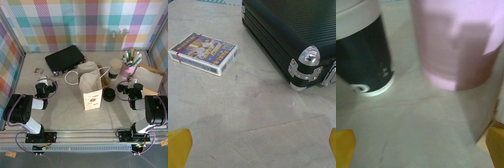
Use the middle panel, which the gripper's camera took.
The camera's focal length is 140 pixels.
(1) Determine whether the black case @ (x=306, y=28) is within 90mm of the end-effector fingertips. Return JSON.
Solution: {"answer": false}
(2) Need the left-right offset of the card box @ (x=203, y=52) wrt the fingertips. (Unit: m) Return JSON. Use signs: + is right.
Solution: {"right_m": -0.084}
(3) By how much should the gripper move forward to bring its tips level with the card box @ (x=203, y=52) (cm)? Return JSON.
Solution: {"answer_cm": 13.9}
